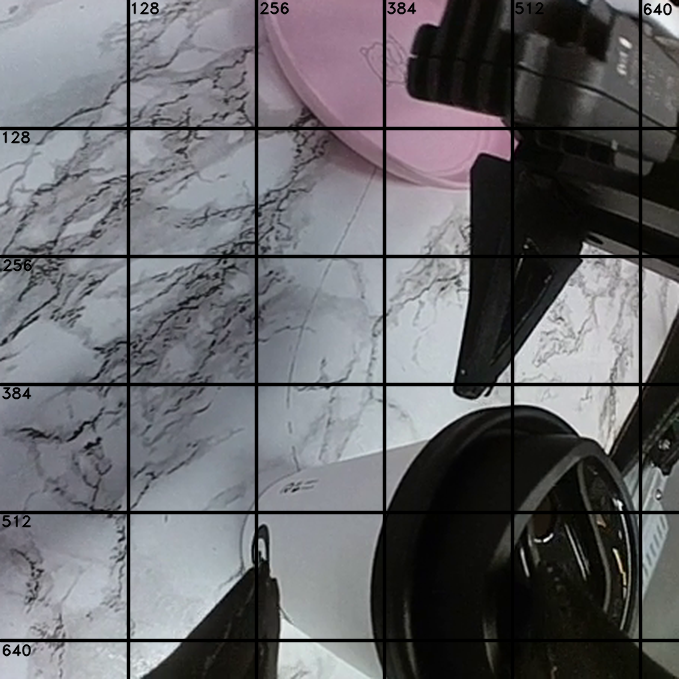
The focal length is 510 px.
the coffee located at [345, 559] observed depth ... 11 cm
